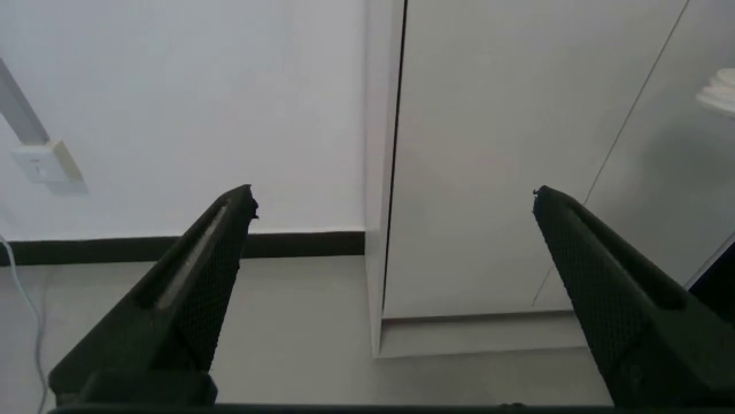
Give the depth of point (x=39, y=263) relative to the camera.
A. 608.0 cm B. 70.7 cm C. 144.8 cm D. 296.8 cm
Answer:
B
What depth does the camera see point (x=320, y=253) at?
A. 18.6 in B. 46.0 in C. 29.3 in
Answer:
C
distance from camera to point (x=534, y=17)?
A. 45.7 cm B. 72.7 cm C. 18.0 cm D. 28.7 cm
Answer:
D
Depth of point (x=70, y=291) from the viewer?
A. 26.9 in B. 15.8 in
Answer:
A
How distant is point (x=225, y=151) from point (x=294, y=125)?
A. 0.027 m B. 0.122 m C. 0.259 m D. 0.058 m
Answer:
B
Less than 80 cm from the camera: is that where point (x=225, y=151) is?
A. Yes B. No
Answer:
A
